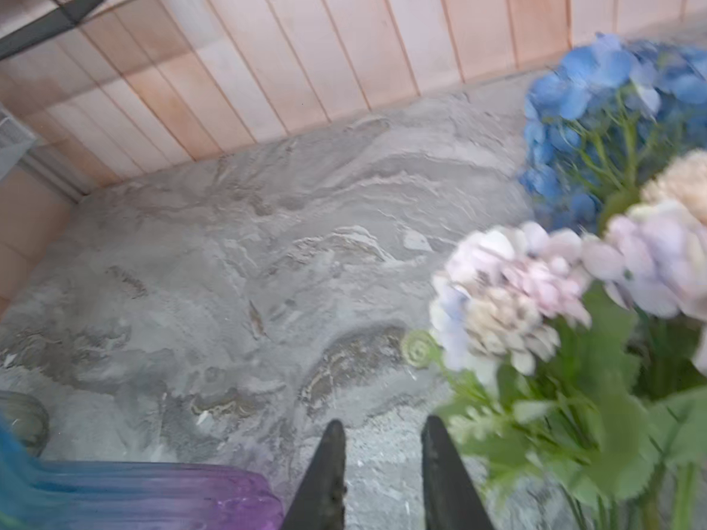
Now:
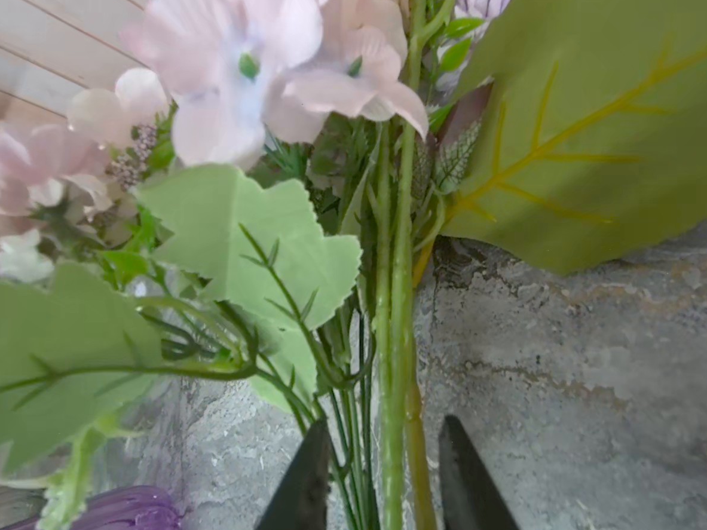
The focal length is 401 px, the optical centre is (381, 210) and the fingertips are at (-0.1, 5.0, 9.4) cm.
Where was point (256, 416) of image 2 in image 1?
[405, 463]
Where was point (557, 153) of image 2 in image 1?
out of view
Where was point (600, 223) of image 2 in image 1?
out of view
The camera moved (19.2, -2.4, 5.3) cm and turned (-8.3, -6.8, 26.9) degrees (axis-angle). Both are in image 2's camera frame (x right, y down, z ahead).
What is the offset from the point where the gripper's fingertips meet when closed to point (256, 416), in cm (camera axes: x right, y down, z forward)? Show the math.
In image 1: (405, 463)
Lens distortion: small
With the camera's turn undone = (405, 463) rotated by (8.3, 6.8, -26.9) degrees = (543, 350)
Parallax in x = 543 - 256 = 287 px
Pixels from centre = 543 - 381 = 162 px
Depth = (focal length * move right - pixels from centre * move ahead) / parallax = (401 * 19.2 - 162 * 5.3) / 287 = (7699.2 - 858.6) / 287 = 6840.6 / 287 = 23.8 cm
Right of the camera ≈ -7.4 cm
Down from the camera ≈ 11.4 cm
Offset = (right, down, depth) - fingertips = (-7.4, 11.4, 23.8) - (-0.1, 5.0, 9.4) = (-7.3, 6.4, 14.4) cm
Between the fingers? no
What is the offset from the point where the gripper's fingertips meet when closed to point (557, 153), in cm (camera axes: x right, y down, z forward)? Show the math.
In image 1: out of view, so can't triangulate
Depth by eye ≈ 12.8 cm
Right of the camera = (x - centre x) * depth / focal length = (557 - 381) * 12.8 / 401 = 5.6 cm
Down from the camera = (y - centre y) * depth / focal length = (153 - 210) * 12.8 / 401 = -1.8 cm
Offset = (right, down, depth) - fingertips = (5.6, -1.8, 12.8) - (-0.1, 5.0, 9.4) = (5.7, -6.8, 3.4) cm
Between the fingers? no
